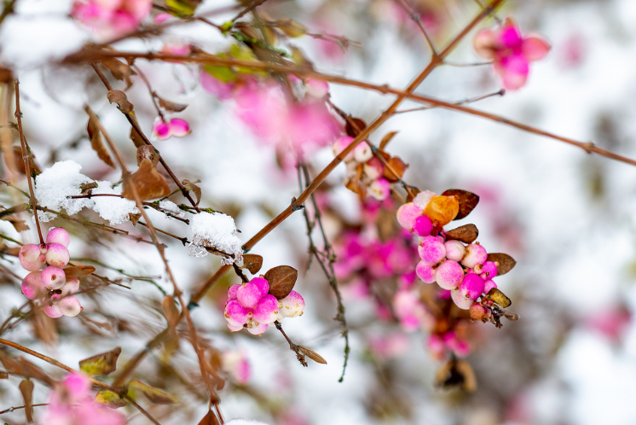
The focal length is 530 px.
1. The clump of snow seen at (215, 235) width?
0.8 inches
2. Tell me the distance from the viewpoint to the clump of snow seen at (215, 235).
The camera is 7.0 inches from the clump of snow seen at (215, 235).
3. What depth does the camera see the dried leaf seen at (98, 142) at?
That's 8.1 inches.
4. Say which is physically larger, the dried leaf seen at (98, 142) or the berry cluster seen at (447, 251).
The berry cluster wins.
